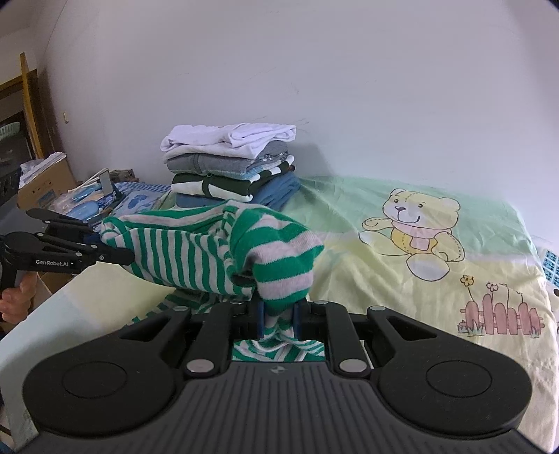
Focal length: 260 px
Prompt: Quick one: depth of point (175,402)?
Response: 4.2 cm

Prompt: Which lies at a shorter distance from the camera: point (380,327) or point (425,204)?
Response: point (380,327)

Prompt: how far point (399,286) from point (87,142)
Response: 161.7 cm

